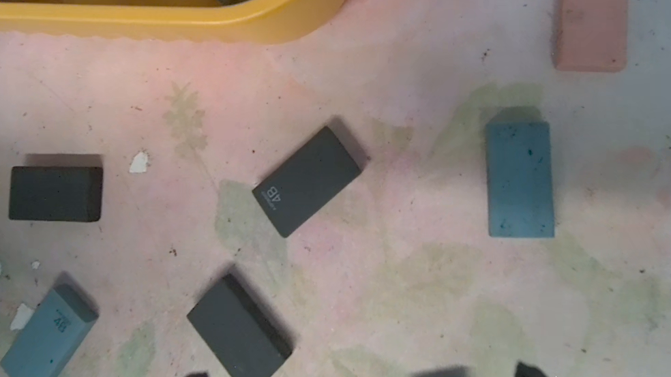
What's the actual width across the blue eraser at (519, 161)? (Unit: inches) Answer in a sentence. The breadth of the blue eraser at (519, 161) is about 1.0 inches.
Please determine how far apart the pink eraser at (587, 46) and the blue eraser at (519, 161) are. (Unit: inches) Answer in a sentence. The distance from the pink eraser at (587, 46) to the blue eraser at (519, 161) is 2.1 inches.
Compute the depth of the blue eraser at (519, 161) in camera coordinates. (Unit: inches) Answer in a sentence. In camera coordinates, the blue eraser at (519, 161) has a depth of 7.4 inches.
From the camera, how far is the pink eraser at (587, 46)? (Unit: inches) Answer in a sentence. The pink eraser at (587, 46) sits 7.4 inches from the camera.
